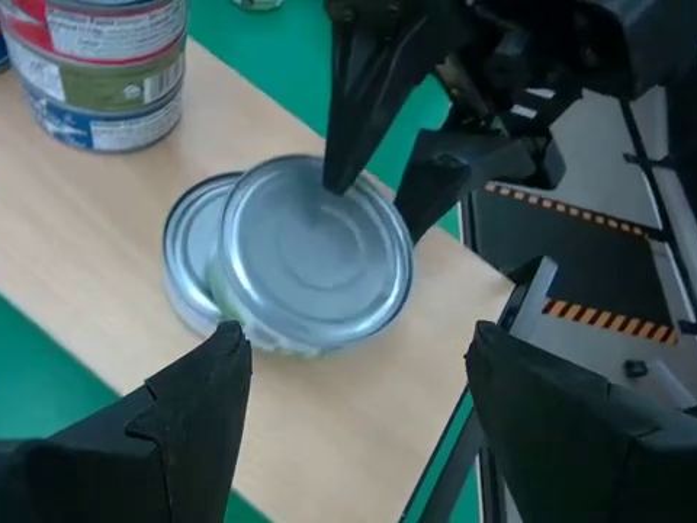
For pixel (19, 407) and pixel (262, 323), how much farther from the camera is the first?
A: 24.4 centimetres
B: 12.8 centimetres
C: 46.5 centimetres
B: 12.8 centimetres
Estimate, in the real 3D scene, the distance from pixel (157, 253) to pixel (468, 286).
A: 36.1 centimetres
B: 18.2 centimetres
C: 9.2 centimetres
B: 18.2 centimetres
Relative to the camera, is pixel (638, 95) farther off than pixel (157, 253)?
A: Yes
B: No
B: No
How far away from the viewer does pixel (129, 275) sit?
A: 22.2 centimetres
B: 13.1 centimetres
A: 22.2 centimetres
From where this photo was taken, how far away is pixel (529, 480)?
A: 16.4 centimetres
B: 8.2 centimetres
B: 8.2 centimetres
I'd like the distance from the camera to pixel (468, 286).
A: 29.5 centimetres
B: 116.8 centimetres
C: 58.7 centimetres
A: 29.5 centimetres
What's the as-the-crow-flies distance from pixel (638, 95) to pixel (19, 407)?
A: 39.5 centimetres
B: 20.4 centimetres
A: 39.5 centimetres
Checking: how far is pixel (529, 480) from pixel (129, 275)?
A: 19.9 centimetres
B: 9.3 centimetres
A: 19.9 centimetres
